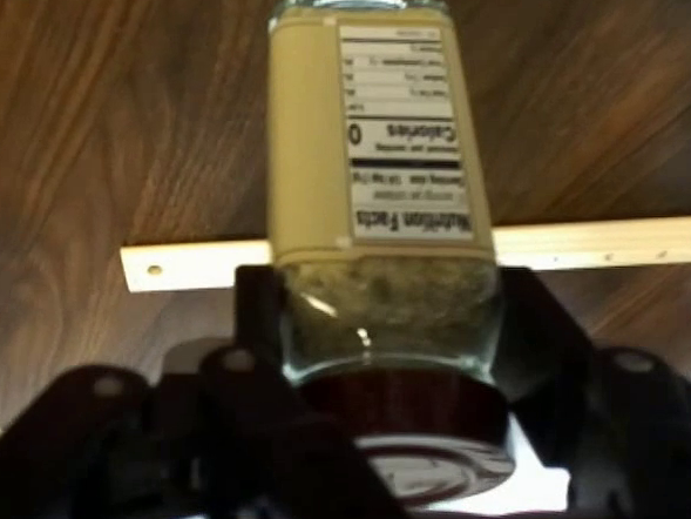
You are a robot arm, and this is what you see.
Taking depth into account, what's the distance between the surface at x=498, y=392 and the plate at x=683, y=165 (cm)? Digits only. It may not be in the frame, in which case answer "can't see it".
can't see it

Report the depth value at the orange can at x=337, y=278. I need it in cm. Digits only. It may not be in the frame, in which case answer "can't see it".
can't see it

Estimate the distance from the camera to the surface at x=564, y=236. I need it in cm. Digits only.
42.4

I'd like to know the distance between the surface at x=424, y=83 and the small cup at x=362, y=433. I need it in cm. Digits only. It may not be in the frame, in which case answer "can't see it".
can't see it

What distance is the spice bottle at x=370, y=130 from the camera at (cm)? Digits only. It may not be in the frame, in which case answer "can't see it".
16.7

